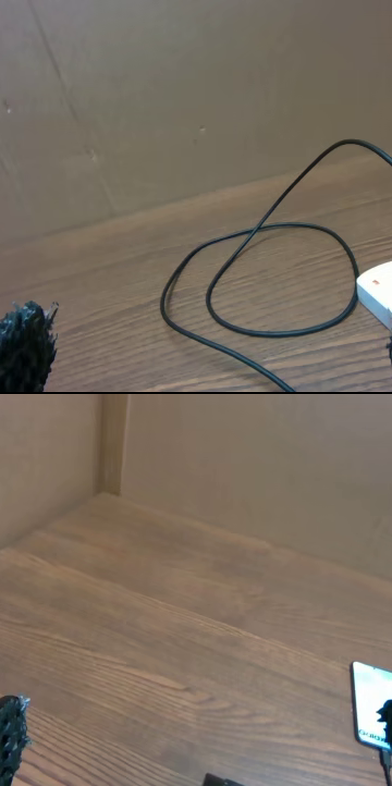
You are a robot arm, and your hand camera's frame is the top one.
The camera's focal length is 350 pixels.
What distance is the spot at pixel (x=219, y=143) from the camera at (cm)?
60.8 cm
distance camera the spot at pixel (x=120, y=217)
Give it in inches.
25.7 in
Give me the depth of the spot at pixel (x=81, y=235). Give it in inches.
24.9 in
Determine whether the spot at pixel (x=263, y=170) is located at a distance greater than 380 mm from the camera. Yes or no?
Yes
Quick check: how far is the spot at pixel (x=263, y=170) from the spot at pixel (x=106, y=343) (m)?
0.386 m
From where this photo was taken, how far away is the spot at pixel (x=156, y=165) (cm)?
62.5 cm
